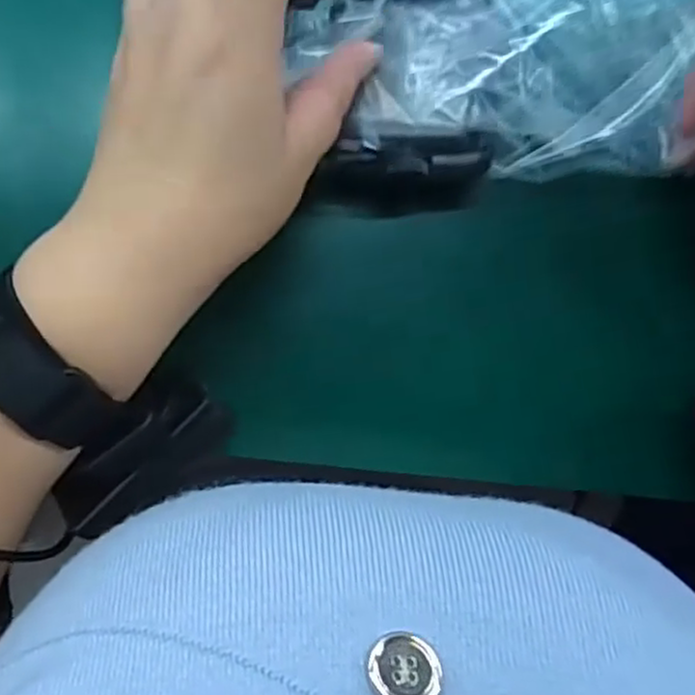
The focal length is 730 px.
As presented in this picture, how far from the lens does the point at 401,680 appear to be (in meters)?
0.173

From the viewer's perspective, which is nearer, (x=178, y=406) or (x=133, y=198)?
(x=133, y=198)

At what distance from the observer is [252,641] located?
0.173 meters

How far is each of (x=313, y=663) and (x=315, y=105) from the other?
17.8 cm

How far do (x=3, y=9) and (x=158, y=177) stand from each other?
0.685 feet

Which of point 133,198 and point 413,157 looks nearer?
point 133,198

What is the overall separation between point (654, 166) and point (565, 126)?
0.145ft

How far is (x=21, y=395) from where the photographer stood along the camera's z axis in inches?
8.64

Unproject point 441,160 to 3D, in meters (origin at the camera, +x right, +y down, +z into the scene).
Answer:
(0.034, -0.072, 0.289)

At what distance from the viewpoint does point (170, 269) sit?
235mm

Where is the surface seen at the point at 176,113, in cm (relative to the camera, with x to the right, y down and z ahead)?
(-5.4, -7.2, 22.4)

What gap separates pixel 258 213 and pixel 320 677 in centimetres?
14.7

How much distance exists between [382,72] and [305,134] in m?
0.046

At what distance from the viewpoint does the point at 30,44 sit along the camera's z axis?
37.0cm

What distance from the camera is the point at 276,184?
0.248 meters

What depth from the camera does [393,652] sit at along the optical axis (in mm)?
176

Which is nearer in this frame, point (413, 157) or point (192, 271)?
point (192, 271)

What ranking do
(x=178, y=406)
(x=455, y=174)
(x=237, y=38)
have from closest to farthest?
(x=237, y=38) < (x=178, y=406) < (x=455, y=174)

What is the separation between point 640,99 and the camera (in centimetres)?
28.4

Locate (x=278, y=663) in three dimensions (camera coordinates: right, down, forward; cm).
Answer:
(-1.7, 7.4, 17.0)

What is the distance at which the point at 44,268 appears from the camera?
0.230 meters

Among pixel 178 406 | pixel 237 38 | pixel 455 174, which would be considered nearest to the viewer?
pixel 237 38
